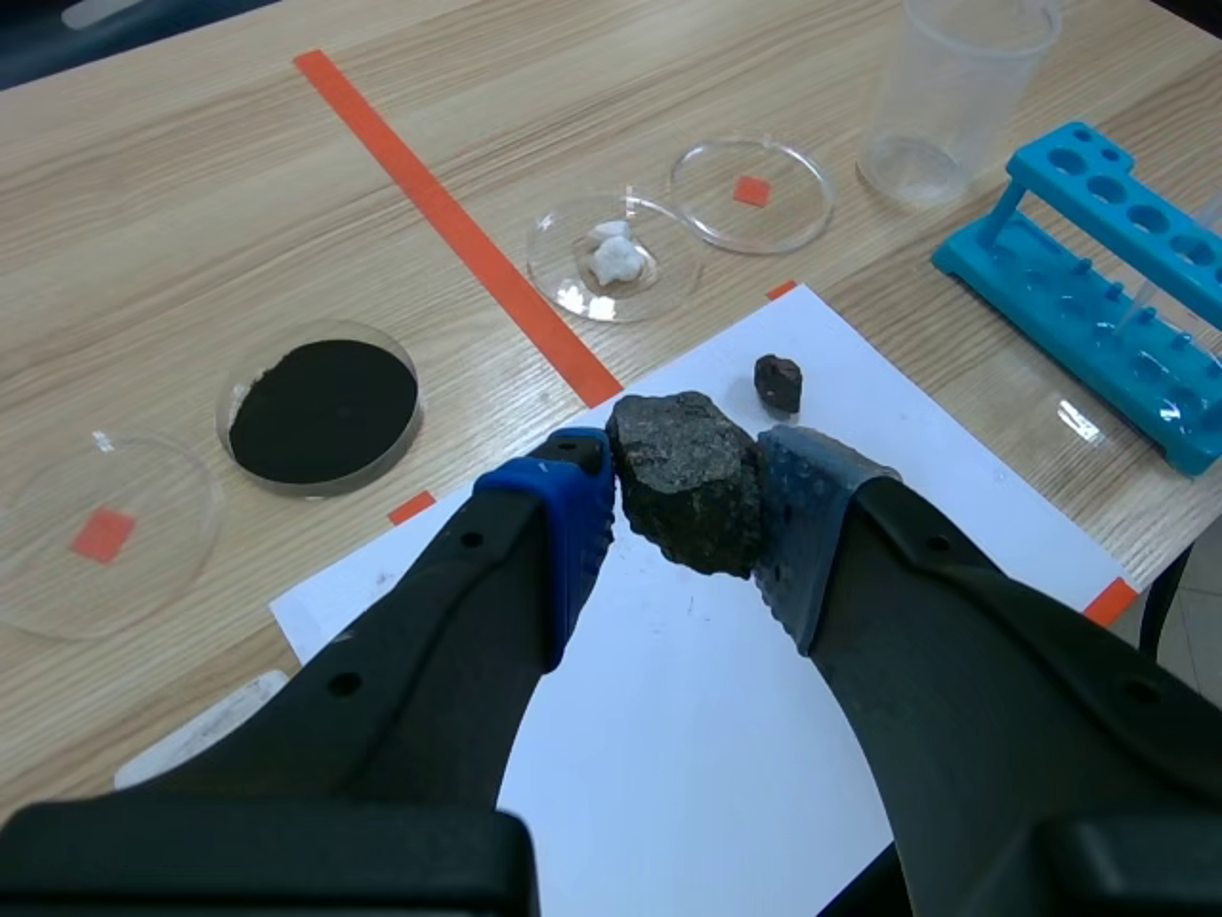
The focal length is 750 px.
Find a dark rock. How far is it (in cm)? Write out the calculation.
Position in the image: (690, 469)
Endpoints: (685, 394), (685, 564)
Size in pixels = 564 - 394 = 170 px
Physical size: about 3.6 cm
Depth = focal length * physical size / size in pixels = 750 * 3.6 / 170 = 15.9 cm
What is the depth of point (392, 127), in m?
0.442
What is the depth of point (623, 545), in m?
0.316
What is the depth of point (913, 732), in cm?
10.1
